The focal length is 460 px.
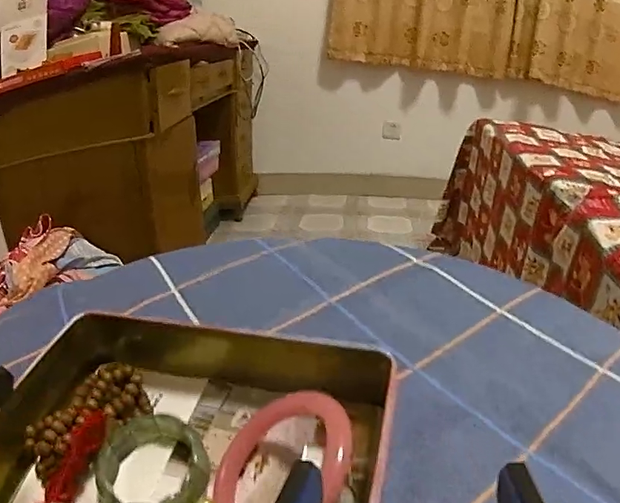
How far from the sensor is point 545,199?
2.422ft

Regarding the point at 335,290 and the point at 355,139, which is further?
the point at 355,139

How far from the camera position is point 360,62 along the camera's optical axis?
2066 mm

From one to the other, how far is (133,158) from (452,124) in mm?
1604

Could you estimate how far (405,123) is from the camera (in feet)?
7.178

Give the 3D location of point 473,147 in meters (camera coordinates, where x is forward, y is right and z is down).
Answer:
(1.335, 0.488, -0.344)

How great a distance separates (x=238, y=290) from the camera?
35.6 centimetres

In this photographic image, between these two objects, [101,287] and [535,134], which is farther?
[535,134]

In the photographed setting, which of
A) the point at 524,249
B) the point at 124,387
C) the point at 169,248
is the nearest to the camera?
the point at 124,387

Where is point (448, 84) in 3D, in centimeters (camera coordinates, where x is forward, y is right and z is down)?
(206.8, 62.6, -85.2)

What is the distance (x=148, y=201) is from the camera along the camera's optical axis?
3.797 feet

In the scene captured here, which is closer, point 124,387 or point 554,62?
point 124,387

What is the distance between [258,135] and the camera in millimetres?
2279

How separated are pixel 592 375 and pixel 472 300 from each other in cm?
11.1

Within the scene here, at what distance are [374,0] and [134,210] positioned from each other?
4.722ft

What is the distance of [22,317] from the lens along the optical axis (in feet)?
1.116

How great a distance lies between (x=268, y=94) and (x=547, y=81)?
1330 mm

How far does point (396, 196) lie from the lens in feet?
7.684

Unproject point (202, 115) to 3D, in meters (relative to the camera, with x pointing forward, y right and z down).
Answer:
(1.809, -0.460, -0.578)

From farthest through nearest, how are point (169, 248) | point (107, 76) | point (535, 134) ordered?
point (169, 248), point (535, 134), point (107, 76)

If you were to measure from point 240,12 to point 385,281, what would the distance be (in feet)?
6.806

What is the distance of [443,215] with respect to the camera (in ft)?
4.989

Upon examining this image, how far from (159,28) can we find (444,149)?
4.886 ft
